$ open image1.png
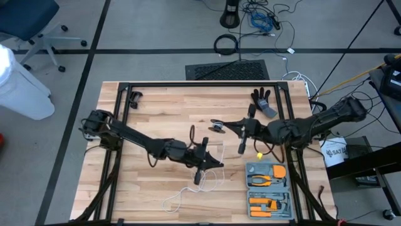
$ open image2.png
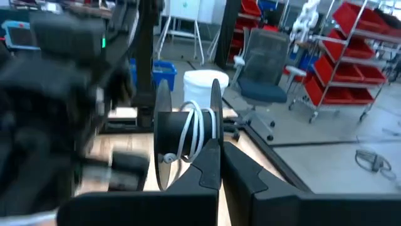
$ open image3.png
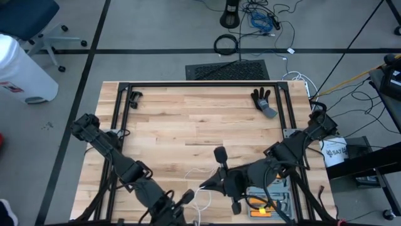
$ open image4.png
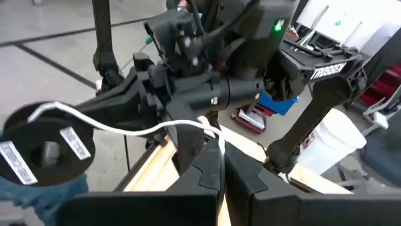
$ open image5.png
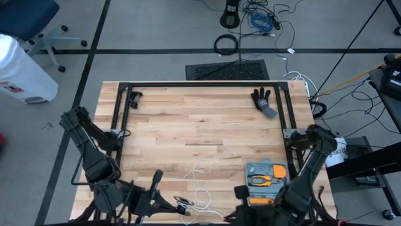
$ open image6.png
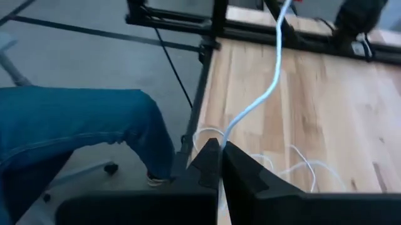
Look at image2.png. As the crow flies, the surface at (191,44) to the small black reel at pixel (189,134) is 17.6ft.
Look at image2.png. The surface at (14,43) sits 5.9ft from the camera.
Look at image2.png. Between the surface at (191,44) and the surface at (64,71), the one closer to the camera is the surface at (64,71).
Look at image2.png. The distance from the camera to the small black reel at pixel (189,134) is 0.4ft.
